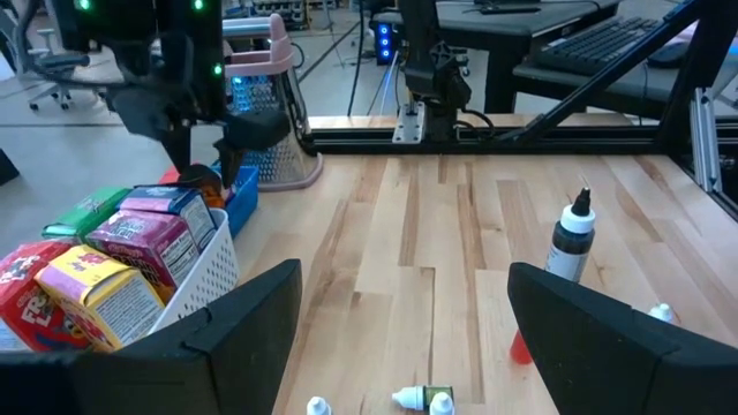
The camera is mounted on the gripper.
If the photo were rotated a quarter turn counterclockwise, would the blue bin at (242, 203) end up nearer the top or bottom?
bottom

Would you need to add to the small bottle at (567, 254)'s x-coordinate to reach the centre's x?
no

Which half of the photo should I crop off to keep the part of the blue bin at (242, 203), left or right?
right

